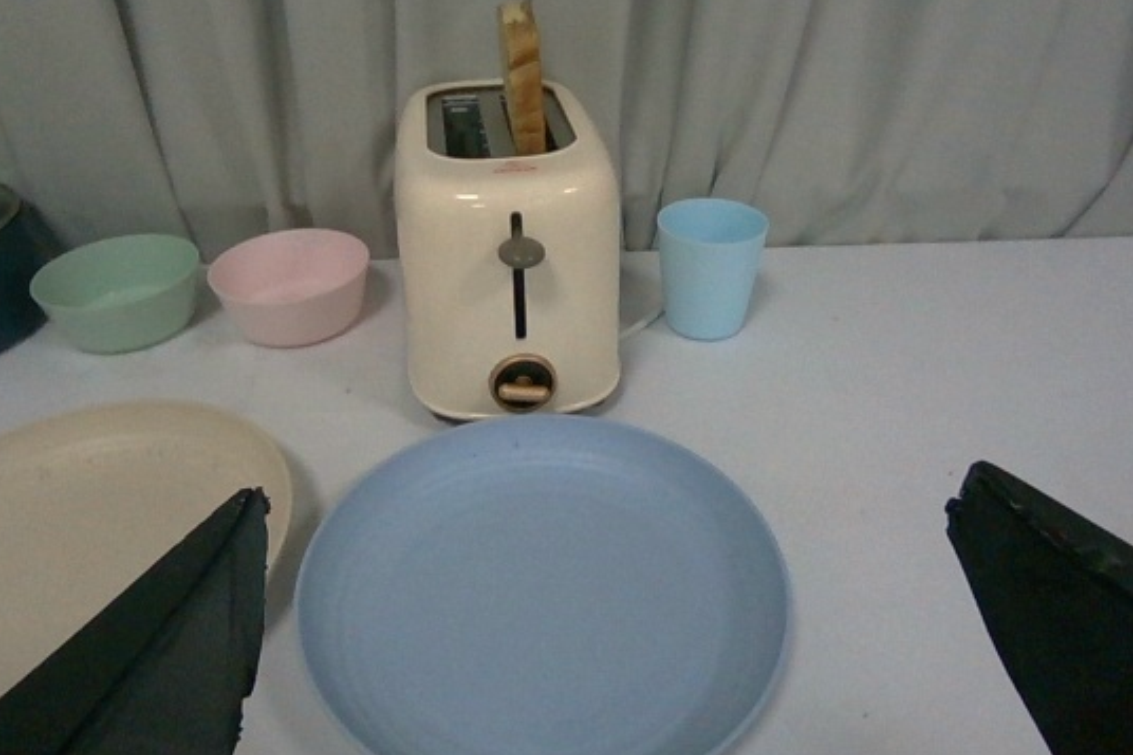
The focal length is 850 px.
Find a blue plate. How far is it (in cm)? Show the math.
Location: (542, 601)
Edge pixels: (299, 609), (787, 609)
Apparent span = 787 − 299 = 488 px
Actual span ≈ 21.9 cm
Distance = focal length × actual span / apparent span = 850 × 21.9 / 488 = 38.1 cm
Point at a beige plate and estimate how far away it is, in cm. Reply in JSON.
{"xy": [7, 546], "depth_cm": 44.0}
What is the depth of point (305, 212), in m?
0.687
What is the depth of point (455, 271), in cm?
46.5
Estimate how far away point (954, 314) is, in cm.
62.7
